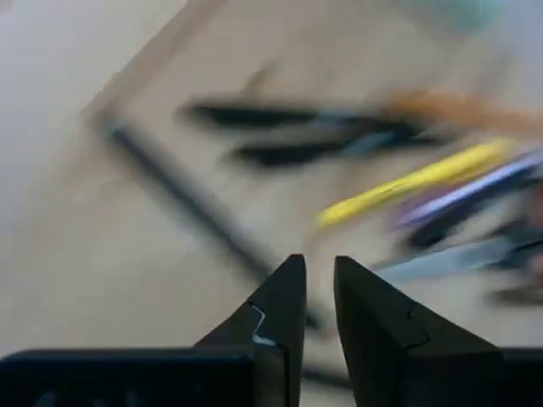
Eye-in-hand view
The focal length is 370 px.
Question: Along the approach vector, what's the offset from the TCP to the purple pen near <463, 192>? No need to be exact.
Answer: 0.12 meters

Question: side-to-side offset of the purple pen near <463, 192> from fingertips
No need to be exact.
Answer: Right 0.10 meters

